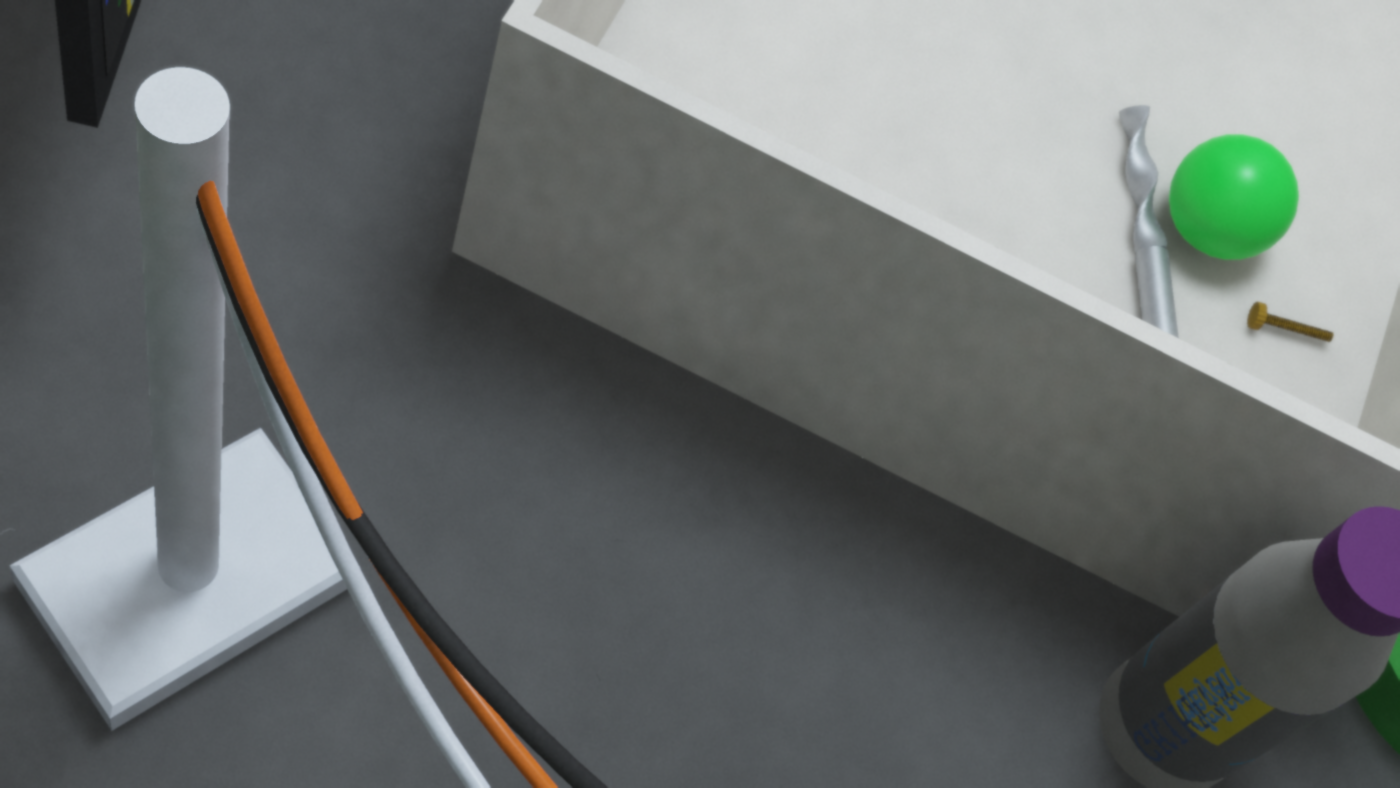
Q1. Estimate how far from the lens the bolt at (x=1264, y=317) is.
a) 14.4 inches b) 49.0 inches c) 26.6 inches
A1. c

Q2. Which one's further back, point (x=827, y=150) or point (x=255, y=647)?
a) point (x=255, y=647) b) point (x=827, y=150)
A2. b

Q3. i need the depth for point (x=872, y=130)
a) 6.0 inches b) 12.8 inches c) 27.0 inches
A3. c

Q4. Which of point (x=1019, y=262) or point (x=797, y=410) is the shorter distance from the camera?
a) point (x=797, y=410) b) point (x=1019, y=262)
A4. b

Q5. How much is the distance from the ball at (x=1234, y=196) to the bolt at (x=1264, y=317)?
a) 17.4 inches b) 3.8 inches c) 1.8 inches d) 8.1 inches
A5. c

